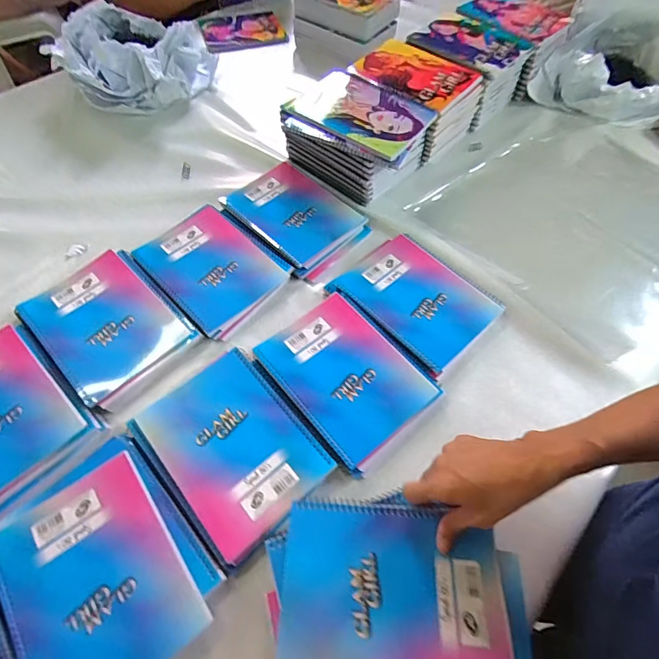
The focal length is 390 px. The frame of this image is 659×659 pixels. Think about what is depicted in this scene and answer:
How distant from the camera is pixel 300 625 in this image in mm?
344

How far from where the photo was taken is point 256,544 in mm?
411

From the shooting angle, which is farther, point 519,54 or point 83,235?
point 519,54

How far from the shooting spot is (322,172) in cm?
70.3

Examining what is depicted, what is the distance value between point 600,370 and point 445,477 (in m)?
0.34

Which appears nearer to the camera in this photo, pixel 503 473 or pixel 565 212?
pixel 503 473

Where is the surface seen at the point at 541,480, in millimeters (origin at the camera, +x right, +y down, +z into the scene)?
(173, 124, 322)

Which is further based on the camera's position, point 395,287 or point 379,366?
point 395,287

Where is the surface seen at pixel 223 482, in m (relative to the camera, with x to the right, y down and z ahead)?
(-0.116, 0.168, 0.432)

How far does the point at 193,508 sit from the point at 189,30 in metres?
0.94

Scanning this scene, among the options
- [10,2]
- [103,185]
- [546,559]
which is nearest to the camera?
[546,559]

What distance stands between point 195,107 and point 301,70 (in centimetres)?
27.8

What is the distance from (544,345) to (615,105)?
61.2cm

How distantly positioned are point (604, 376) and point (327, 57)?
3.111ft

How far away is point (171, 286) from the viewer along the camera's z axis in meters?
0.57

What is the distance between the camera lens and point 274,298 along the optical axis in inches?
22.68

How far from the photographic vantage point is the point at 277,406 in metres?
0.48

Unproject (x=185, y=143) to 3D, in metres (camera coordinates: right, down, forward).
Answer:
(-0.284, -0.366, 0.774)

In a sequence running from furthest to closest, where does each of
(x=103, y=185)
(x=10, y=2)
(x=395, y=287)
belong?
(x=10, y=2), (x=103, y=185), (x=395, y=287)

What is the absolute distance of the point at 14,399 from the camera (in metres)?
0.47

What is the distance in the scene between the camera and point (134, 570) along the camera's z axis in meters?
0.39

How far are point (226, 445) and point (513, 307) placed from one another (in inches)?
17.32

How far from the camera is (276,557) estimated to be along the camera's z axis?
0.38m
